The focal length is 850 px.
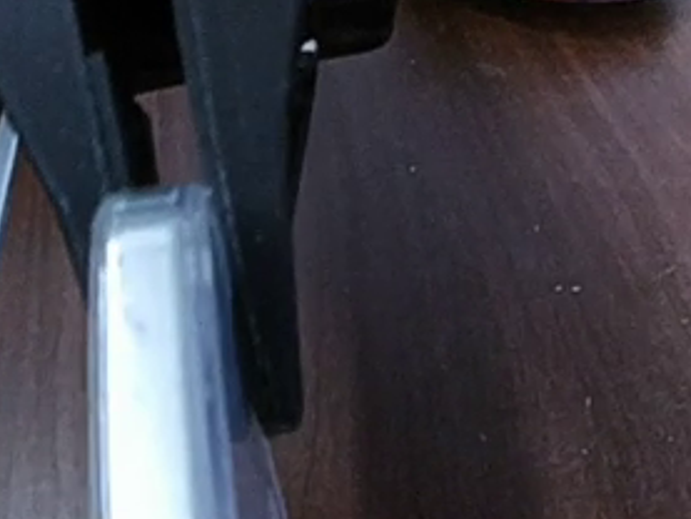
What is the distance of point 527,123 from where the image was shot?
0.332 m

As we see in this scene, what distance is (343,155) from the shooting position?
1.039 feet

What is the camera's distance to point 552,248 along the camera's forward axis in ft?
0.936

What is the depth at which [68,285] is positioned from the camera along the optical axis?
0.273m

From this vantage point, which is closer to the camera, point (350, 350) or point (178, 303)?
point (178, 303)

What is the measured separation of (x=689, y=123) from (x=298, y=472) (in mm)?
226

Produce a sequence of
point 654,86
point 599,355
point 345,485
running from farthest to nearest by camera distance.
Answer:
point 654,86 > point 599,355 > point 345,485

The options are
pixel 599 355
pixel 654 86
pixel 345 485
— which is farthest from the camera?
pixel 654 86

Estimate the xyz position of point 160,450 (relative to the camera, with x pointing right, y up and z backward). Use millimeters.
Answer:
(-14, -14, -62)

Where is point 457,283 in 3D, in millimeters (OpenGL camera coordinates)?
(36, -7, -275)

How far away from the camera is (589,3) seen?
40.1 cm

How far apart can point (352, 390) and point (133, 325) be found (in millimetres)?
180

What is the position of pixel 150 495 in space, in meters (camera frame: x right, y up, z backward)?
(-0.014, -0.017, -0.060)

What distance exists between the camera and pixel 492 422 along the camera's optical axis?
0.782ft

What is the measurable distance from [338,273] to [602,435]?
9.9 cm

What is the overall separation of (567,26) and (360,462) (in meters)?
0.250

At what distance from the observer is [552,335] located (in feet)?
0.854

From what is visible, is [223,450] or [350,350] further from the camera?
[350,350]

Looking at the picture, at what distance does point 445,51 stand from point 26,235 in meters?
0.194

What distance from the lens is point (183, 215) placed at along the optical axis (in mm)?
78

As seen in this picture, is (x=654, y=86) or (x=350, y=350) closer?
(x=350, y=350)

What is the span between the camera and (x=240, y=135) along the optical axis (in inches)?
3.95
